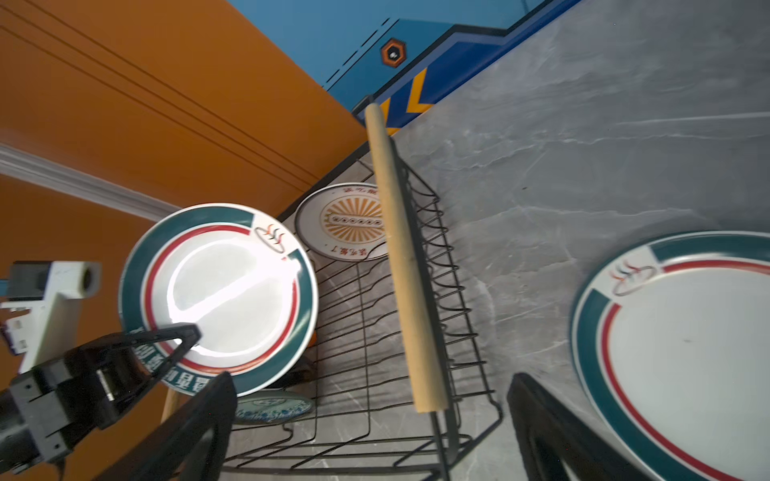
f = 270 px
**Left or right of the gripper: the matching teal-rimmed plate at (675,354)?**
The answer is right.

**Advance the TCP 62 cm along its approach direction: would it remain short of the sunburst plate at (349,220)? (Y/N)**
N

**Identify whether the sunburst plate at (349,220) is left or right of the gripper in the image.**
I'm going with left.

**Tell me the distance from the viewpoint to the matching teal-rimmed plate at (675,354).**
Around 22.4 cm.

